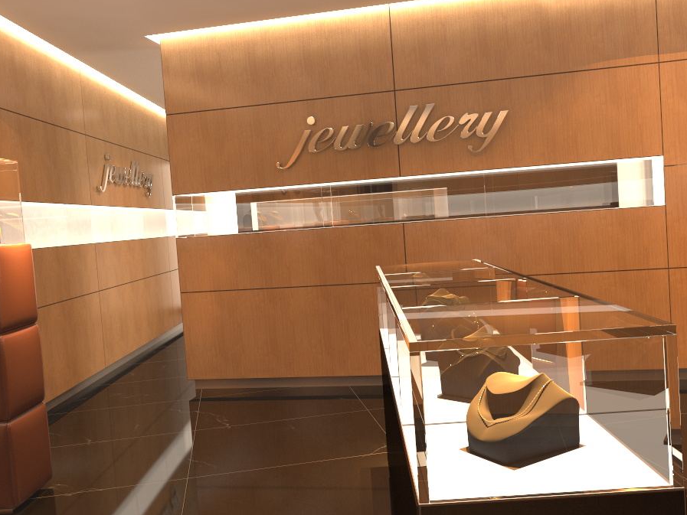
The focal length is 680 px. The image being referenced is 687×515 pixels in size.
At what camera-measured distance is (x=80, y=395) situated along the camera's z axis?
6577mm

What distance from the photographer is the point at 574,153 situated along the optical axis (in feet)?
18.4

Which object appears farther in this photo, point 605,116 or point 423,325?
point 605,116

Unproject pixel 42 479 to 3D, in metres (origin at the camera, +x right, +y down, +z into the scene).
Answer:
(-1.80, 1.33, 4.08)

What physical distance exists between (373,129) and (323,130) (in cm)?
44

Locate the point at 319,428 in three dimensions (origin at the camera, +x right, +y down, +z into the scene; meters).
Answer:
(-0.17, 1.25, 4.97)

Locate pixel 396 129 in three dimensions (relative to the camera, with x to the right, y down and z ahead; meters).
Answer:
(0.46, -1.11, 5.89)

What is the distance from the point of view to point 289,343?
6.22 m

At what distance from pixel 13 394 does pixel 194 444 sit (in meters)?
1.39

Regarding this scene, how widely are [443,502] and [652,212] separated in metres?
4.68

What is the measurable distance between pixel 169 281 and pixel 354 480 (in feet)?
21.9

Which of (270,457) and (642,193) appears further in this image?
(642,193)

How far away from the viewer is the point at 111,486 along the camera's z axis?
4.13 metres

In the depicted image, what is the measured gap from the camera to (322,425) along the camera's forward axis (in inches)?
198

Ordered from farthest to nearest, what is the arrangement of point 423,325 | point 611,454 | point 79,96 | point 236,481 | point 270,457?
point 79,96 → point 270,457 → point 236,481 → point 423,325 → point 611,454

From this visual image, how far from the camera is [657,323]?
1545 millimetres

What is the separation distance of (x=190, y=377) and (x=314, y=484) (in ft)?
9.26

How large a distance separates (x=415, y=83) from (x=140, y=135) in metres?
4.66

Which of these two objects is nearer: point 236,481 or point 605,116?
point 236,481

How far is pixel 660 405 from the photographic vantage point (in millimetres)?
1527

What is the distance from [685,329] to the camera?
5528 millimetres

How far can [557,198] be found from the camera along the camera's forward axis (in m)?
5.67

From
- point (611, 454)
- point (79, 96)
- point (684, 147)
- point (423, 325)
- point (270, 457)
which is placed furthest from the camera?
point (79, 96)
